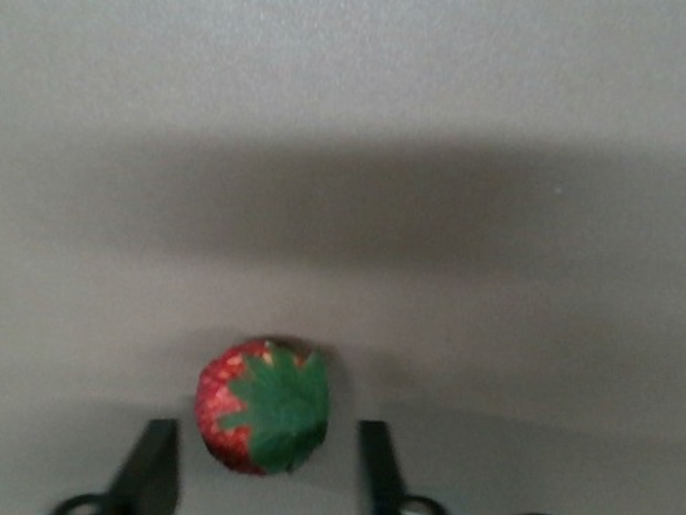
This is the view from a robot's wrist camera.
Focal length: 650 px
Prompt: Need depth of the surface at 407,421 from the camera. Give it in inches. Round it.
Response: 7 in

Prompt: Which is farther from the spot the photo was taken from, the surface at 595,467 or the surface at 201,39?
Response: the surface at 595,467

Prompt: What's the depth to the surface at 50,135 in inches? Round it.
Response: 6 in

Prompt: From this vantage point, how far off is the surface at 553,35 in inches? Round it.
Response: 6 in

